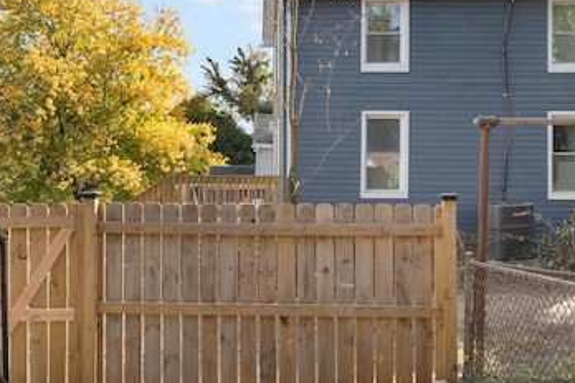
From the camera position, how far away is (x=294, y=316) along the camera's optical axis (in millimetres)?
5368

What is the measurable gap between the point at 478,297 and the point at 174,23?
11838 mm

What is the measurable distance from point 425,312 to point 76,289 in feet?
8.47

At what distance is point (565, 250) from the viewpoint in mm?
12664

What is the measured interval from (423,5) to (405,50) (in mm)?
921

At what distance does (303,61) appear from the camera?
1378cm

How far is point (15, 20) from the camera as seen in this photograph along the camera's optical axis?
1491cm

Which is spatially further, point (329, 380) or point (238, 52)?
point (238, 52)

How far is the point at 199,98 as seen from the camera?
37525mm

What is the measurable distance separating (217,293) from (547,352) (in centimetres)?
260

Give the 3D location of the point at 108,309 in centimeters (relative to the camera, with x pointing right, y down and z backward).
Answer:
(-133, 88, -521)

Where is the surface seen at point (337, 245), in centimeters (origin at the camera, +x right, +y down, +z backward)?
(37, 41, -544)

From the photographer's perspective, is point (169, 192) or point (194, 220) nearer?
point (194, 220)

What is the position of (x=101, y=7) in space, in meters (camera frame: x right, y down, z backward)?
(-3.99, -3.94, -15.28)

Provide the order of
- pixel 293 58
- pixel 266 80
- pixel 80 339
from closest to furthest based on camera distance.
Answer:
pixel 80 339
pixel 293 58
pixel 266 80

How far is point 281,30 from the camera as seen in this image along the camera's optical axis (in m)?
13.9

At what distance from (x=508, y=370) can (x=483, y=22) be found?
10.3 metres

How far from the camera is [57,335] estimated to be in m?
5.14

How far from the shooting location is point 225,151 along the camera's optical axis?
3570 cm

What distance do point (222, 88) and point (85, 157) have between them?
26.1 metres

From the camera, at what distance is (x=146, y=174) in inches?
645

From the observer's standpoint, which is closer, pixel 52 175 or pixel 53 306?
pixel 53 306

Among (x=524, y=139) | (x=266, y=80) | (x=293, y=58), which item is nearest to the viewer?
(x=293, y=58)
